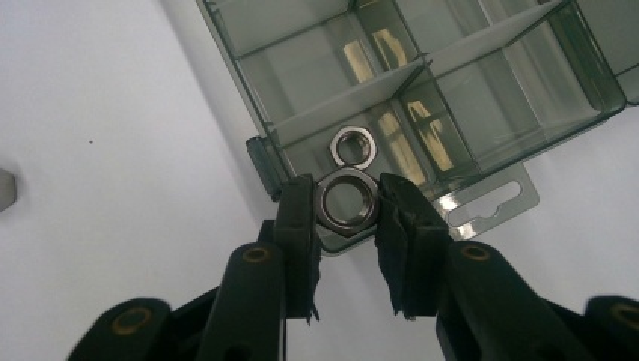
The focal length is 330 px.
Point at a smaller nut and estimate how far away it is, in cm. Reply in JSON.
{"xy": [347, 176], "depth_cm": 9.5}
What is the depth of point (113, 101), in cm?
15.2
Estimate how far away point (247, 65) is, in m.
0.155
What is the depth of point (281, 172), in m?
0.118
